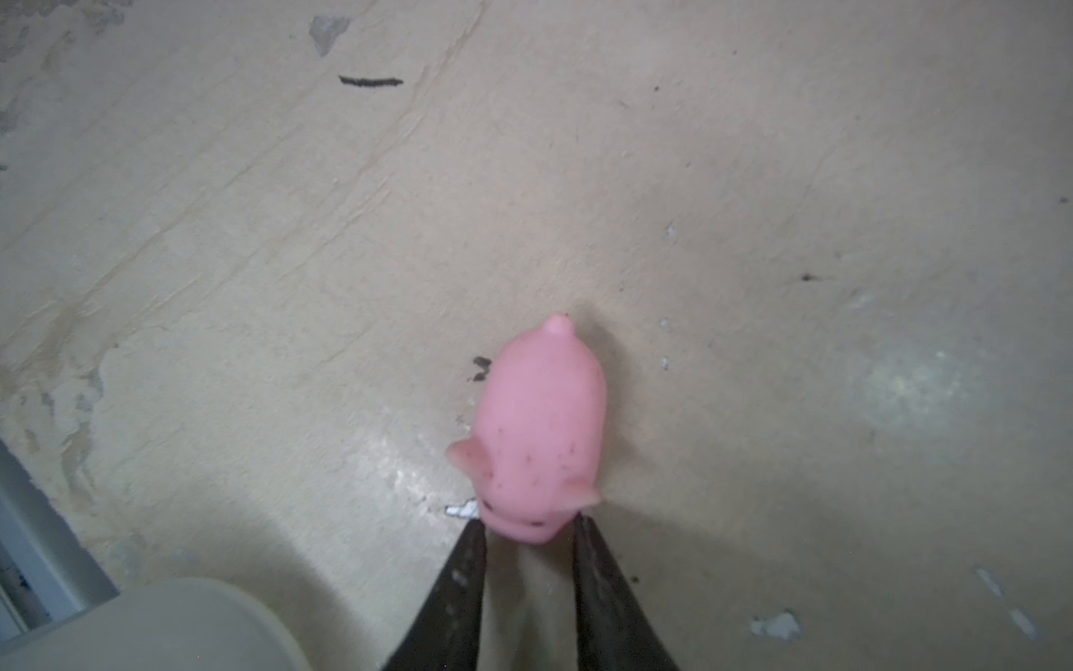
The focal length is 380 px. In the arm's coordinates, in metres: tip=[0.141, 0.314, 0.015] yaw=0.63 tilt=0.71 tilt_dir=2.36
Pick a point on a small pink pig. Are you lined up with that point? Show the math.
Small pink pig: pixel (537, 429)
Spot straight below the gripper: (529, 539)
Gap right in the image: about 0.005 m
Gap up in the image: about 0.026 m
Image right, in the arm's axes = (cos(yaw), sin(yaw)) = (cos(0.63), sin(0.63)) = (0.808, 0.589)
Image up, in the arm's axes = (-sin(yaw), cos(yaw)) = (-0.589, 0.808)
Move = gap right * image right + gap up * image up = 0.005 * (0.808, 0.589) + 0.026 * (-0.589, 0.808) = (-0.011, 0.024) m
Goal = tip + move = (0.141, 0.314) + (-0.011, 0.024) = (0.130, 0.338) m
Length of the move = sqrt((-0.011)^2 + 0.024^2) = 0.026 m
Lined up (within 0.02 m)? 0.026 >= 0.02, so no
